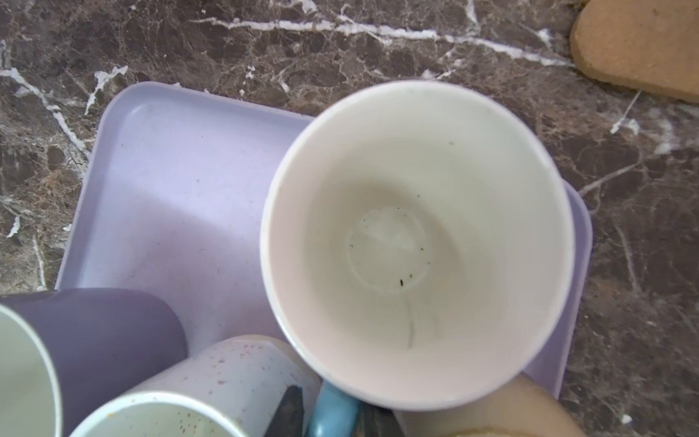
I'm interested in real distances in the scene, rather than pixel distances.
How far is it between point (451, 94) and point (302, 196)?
5.1 cm

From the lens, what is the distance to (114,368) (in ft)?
0.430

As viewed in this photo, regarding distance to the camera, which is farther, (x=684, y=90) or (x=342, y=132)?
(x=684, y=90)

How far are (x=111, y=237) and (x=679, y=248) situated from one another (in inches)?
13.71

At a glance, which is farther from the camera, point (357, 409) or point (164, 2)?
point (164, 2)

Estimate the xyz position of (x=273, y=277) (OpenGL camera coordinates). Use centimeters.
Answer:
(-2.2, -1.6, -8.4)

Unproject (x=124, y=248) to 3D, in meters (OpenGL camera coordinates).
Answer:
(-0.156, -0.019, -0.198)

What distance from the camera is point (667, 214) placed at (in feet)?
0.587

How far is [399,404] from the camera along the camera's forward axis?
80mm

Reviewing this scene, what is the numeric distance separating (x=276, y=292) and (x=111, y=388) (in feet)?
0.360

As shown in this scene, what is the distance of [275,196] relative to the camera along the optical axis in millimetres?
86

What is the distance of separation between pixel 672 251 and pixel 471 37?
0.529 ft

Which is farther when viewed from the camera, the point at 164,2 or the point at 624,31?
the point at 164,2

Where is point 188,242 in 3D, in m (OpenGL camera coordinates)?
(-0.108, -0.015, -0.195)

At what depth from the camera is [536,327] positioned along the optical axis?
0.262ft

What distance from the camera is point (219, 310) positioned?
18.9cm

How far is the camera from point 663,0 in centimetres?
18.4

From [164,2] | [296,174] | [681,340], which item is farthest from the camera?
[164,2]

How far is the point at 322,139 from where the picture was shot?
0.296 feet

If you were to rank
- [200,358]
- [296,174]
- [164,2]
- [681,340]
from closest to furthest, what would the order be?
[296,174] → [200,358] → [681,340] → [164,2]

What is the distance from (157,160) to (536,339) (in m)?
0.229

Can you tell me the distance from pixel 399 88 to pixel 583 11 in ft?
0.581

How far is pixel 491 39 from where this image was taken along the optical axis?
0.645 ft
